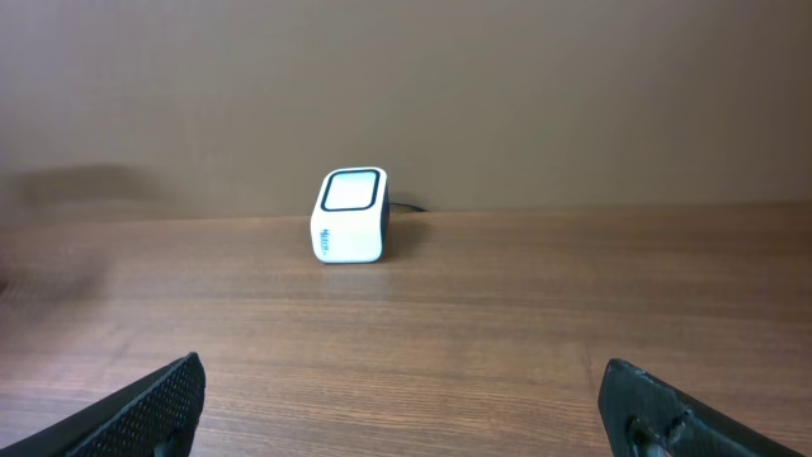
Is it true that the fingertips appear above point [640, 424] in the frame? Yes.
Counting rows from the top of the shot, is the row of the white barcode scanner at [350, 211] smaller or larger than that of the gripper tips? The row number is smaller for the white barcode scanner at [350, 211].
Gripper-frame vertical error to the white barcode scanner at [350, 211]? You'd move 12.4 cm down.
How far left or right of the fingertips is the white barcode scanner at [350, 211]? My estimate is 6.7 cm left.
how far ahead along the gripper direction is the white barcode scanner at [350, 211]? 40.2 cm in the pointing direction.
